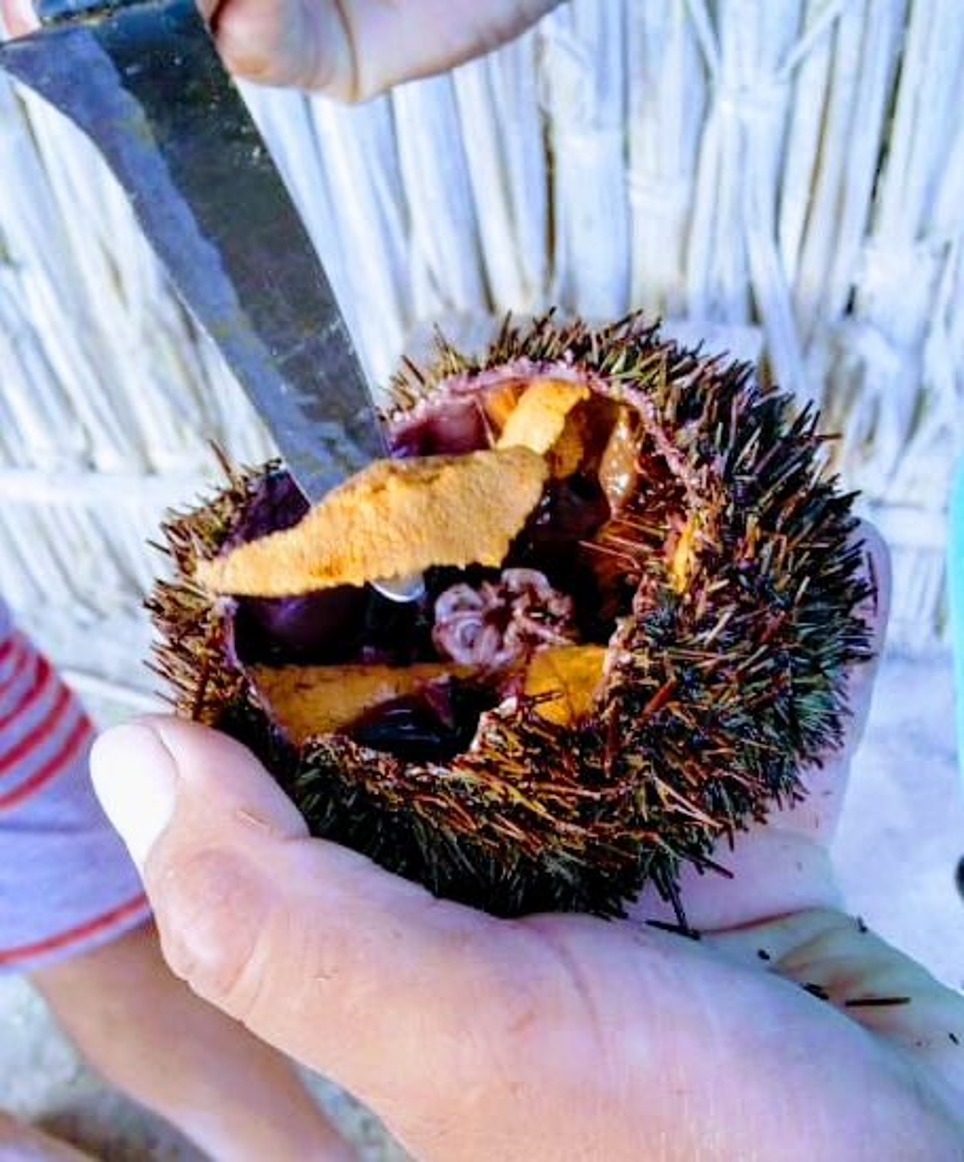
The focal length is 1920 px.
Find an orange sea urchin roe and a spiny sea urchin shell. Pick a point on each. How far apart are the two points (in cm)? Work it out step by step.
Orange sea urchin roe: pixel (392, 527), depth ~ 23.2 cm
Spiny sea urchin shell: pixel (548, 634), depth ~ 24.8 cm
Gap in the image plane ~ 2.4 cm
Depth gap = 24.8 - 23.2 = 1.6 cm
Straight-line distance = sqrt(gap in the image plane**2 + depth gap**2) = sqrt(2.4**2 + 1.6**2) = 2.9 cm
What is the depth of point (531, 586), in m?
0.254
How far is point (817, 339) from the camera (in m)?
0.330
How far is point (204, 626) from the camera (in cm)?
24.4
